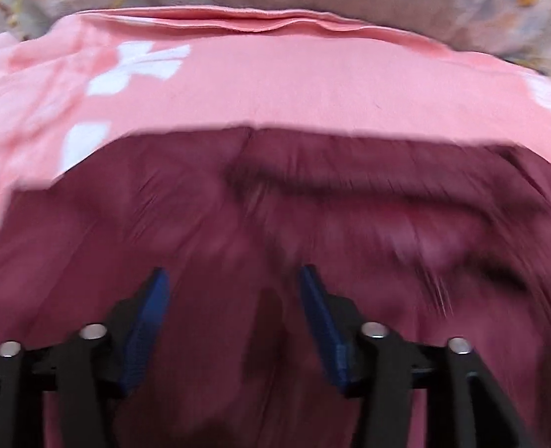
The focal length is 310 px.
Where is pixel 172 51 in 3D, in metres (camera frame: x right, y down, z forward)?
(-0.104, -0.181, 0.270)

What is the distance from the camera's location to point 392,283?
0.535 ft

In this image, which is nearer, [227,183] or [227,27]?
[227,183]

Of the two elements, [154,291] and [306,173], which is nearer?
[154,291]

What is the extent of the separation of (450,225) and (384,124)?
9.9 centimetres

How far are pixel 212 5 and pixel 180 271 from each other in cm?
29.0

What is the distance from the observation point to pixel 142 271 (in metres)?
0.152

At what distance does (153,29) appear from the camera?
0.271m

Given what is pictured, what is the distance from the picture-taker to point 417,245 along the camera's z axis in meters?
0.176

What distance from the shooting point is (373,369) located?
0.071 metres

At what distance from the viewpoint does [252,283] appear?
0.156 metres

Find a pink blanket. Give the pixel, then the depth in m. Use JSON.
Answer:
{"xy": [283, 78], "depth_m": 0.256}

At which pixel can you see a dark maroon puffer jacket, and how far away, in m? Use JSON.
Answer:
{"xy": [333, 227], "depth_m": 0.176}

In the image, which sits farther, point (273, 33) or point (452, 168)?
point (273, 33)

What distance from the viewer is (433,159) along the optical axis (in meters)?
0.207

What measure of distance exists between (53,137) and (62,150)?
23 millimetres

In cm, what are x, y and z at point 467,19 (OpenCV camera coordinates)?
(26.2, -24.7, 26.8)

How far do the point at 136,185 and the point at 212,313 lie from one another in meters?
0.094

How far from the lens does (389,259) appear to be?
17.0 centimetres
